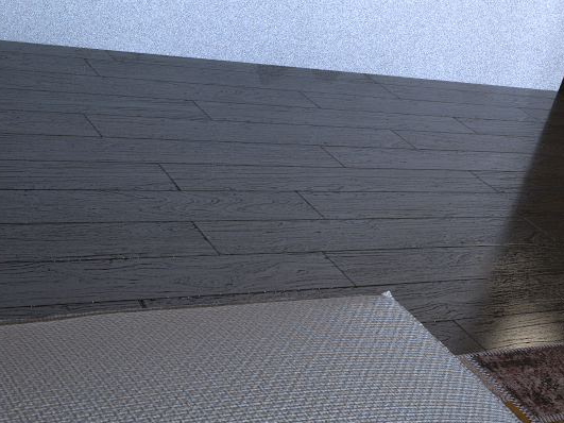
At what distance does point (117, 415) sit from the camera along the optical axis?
0.84m

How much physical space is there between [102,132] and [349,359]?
1.55 metres

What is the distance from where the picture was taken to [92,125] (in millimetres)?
2488

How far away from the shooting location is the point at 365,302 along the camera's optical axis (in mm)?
1232

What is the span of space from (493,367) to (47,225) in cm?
95

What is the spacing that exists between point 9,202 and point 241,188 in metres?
0.60

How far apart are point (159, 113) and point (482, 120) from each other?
135cm

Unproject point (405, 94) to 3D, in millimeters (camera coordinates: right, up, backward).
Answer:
(463, 440, -3537)

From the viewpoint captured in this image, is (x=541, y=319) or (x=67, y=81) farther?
(x=67, y=81)

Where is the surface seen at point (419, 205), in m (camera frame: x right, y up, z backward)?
(0.37, 0.02, -2.56)

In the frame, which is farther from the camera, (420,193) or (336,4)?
(336,4)

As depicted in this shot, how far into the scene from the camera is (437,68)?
382cm

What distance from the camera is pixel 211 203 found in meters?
2.24

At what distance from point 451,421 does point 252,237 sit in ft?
3.84

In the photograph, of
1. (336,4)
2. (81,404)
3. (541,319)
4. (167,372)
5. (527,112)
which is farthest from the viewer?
(527,112)

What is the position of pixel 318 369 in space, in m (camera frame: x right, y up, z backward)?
(0.04, -0.17, -1.01)

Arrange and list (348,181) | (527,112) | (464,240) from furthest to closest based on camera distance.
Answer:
(527,112), (348,181), (464,240)

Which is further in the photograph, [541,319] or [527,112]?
[527,112]

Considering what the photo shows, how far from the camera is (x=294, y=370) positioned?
0.99m

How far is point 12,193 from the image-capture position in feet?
6.65

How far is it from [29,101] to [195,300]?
982 millimetres

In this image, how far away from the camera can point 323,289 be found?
1.99 m

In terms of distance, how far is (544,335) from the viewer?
2057 millimetres
